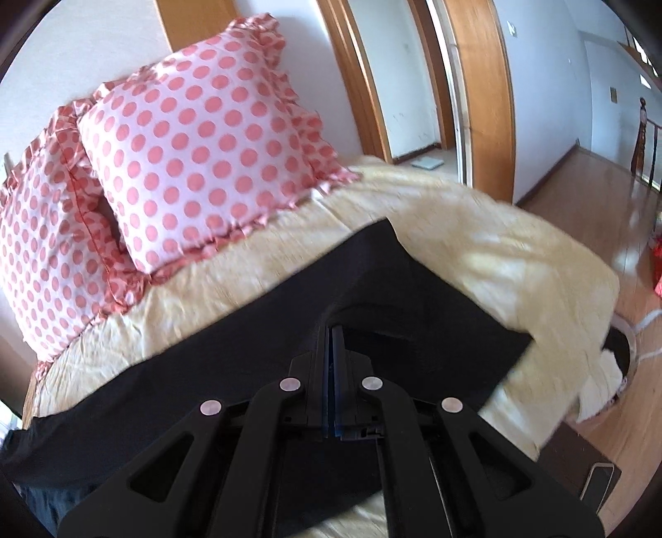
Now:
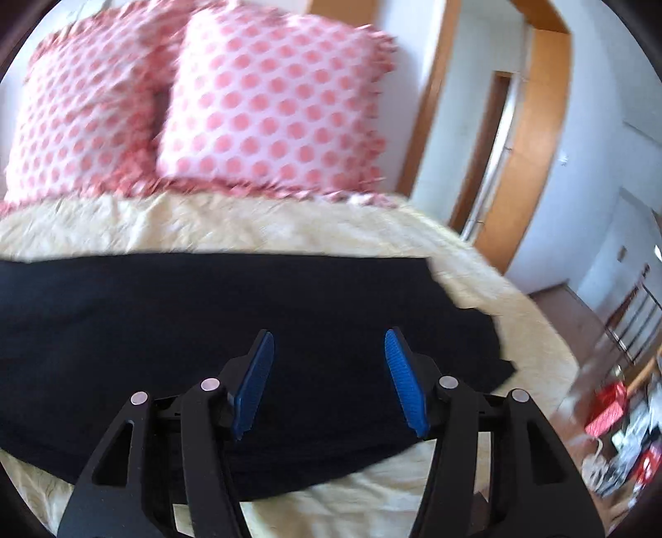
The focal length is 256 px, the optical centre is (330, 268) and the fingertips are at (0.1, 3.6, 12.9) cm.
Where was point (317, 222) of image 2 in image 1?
[283, 247]
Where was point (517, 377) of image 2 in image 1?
[540, 340]
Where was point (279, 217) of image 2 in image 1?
[247, 262]
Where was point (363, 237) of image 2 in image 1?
[332, 238]
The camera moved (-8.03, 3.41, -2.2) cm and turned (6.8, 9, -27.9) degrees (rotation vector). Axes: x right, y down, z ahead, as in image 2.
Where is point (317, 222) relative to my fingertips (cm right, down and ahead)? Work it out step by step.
Same point in image 1: (283, 247)
Lens distortion: small
Without the rotation = (283, 247) rotated by (-6.8, -9, 27.9) degrees = (251, 246)
Shift in x = 251 - 317 = -66 px
Pixels from centre = 251 - 330 = -79 px
Depth = (focal length · move right - pixels from centre · move ahead) / shift = (256 · (-8.03) - (-79) · (-2.2)) / (-66) = (-2055.68 - 173.8) / (-66) = -2229.48 / (-66) = 33.8 cm
Right of the camera ≈ -1.6 cm
Down from the camera ≈ -6.2 cm
From the fingertips = (right, down, depth) - fingertips = (-1.6, -6.2, 33.8) - (0.1, 3.6, 12.9) = (-1.7, -9.8, 20.9) cm
Between the fingers? no
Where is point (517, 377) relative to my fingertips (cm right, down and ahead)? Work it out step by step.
Same point in image 1: (540, 340)
Lens distortion: too large to triangulate
Depth ≈ 17.2 cm
Right of the camera ≈ 17.3 cm
Down from the camera ≈ 10.0 cm
From the fingertips = (right, down, depth) - fingertips = (17.3, 10.0, 17.2) - (0.1, 3.6, 12.9) = (17.2, 6.4, 4.3) cm
Between the fingers? no
